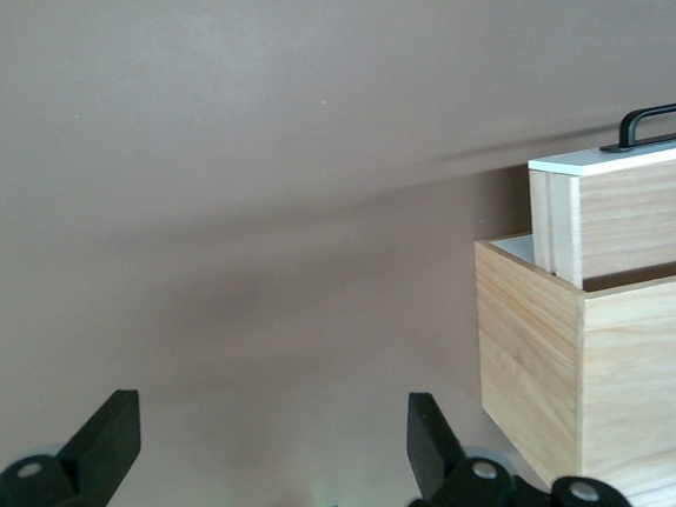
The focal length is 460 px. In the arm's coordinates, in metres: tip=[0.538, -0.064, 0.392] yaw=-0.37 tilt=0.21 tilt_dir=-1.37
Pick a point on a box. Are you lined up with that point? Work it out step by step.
Box: pixel (578, 365)
Spot straight below the gripper: (256, 196)
Gap right in the image: about 0.293 m
Gap up in the image: about -0.138 m
Image right, in the arm's axes = (cos(yaw), sin(yaw)) = (cos(-0.37), sin(-0.37)) = (0.932, -0.362)
Image up, in the arm's axes = (-sin(yaw), cos(yaw)) = (0.362, 0.932)
Move = gap right * image right + gap up * image up = 0.293 * (0.932, -0.362) + (-0.138) * (0.362, 0.932) = (0.223, -0.235) m
Goal = tip + move = (0.538, -0.064) + (0.223, -0.235) = (0.761, -0.299) m
Distance to move = sqrt(0.223^2 + (-0.235)^2) = 0.324 m
Lined up (within 0.02 m)? 0.324 >= 0.02, so no
